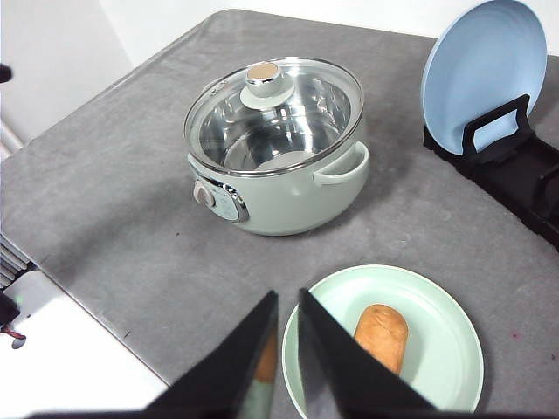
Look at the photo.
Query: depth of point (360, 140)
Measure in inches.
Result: The camera is 18.9 in from point (360, 140).
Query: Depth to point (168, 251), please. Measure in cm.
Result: About 57.3 cm.
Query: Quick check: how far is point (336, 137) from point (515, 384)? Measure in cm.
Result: About 36.3 cm apart.
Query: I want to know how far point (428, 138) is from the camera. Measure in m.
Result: The depth is 0.594 m.
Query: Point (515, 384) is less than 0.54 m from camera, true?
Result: Yes
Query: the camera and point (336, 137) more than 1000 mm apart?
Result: No
